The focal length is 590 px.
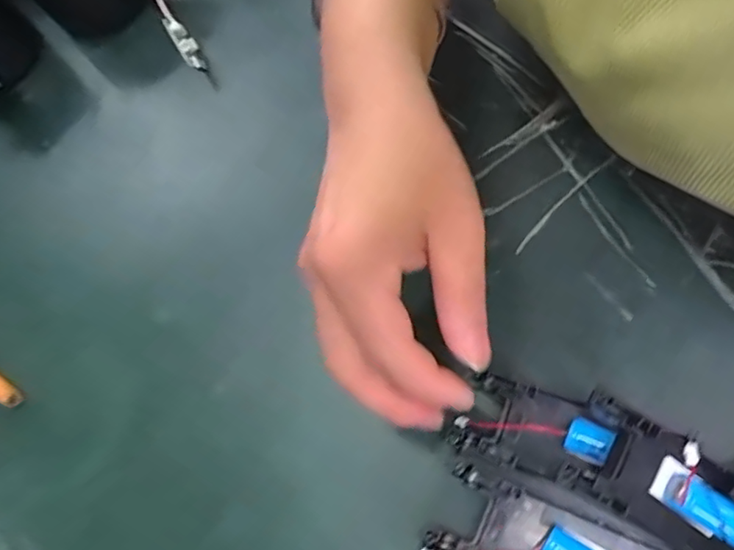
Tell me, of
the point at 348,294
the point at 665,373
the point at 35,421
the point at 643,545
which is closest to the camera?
the point at 348,294

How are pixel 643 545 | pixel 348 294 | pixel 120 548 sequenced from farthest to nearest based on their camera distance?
pixel 120 548 → pixel 643 545 → pixel 348 294

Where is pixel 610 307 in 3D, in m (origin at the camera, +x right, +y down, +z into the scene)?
(0.117, 0.016, 0.265)

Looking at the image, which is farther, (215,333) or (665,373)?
(215,333)

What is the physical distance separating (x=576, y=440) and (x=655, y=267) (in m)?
0.095

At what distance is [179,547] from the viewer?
0.274 meters

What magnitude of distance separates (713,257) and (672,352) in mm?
53

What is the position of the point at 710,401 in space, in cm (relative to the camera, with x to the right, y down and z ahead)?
(15.2, 5.6, 23.4)

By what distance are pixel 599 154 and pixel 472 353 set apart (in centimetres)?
14.8

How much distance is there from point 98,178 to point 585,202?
0.258 metres

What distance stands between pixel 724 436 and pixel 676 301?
6.4cm

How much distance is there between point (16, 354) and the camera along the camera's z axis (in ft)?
1.082

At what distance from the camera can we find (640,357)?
0.827 feet

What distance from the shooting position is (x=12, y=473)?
0.308m

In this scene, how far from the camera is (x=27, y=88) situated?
0.394 meters

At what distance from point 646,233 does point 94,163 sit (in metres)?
0.296

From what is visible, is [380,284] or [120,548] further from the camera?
[120,548]

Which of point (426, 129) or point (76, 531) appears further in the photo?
point (76, 531)

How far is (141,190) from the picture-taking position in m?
0.347

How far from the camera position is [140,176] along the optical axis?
0.349 metres

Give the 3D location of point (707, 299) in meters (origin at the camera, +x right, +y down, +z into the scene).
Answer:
(0.161, 0.011, 0.253)

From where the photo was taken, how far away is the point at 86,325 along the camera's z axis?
1.051 feet

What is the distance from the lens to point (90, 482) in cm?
30.0
